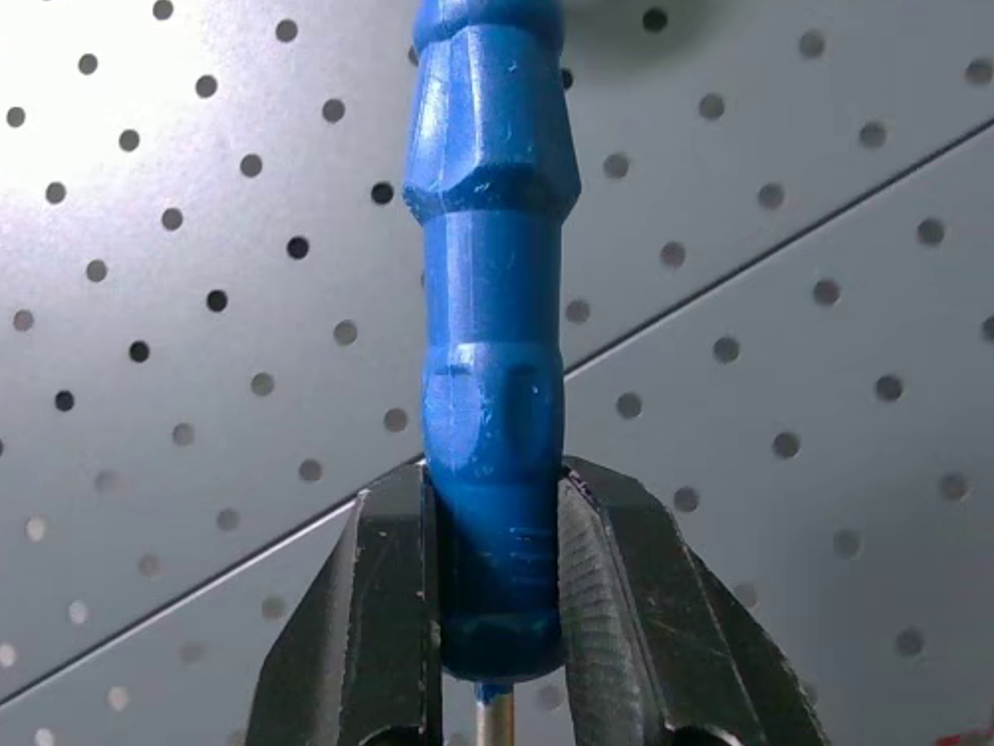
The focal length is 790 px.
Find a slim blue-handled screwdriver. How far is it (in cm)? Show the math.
Location: (493, 177)
Edges: (425, 416), (562, 416)
Size in the image = 562 − 425 = 137 px
True size ≈ 1.7 cm
Depth = focal length × true size / size in the image = 790 × 1.7 / 137 = 9.8 cm
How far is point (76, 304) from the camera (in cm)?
23.7
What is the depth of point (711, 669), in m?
0.064
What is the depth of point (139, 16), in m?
0.236
